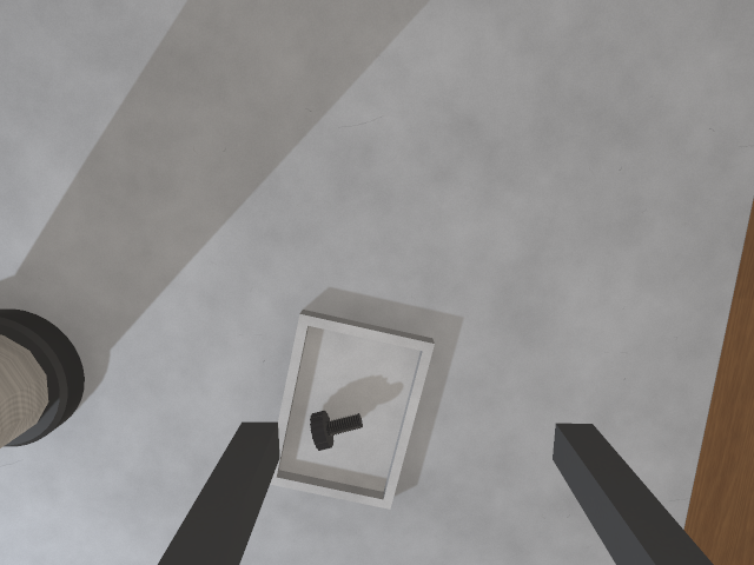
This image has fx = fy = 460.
The lateral correction needed for the bolt at (331, 427) is to the left.
In the end effector's own frame, reaching the spot at pixel (579, 68) takes a move of 10 cm to the right, 15 cm up and 16 cm forward.
From the fingertips, the distance to the tray at (345, 386) comes to 16 cm.
From the hand's current position, the spot at pixel (58, 215) is to the left.
With respect to the gripper tips, the lateral displacement of the spot at pixel (110, 363) is 19 cm to the left.
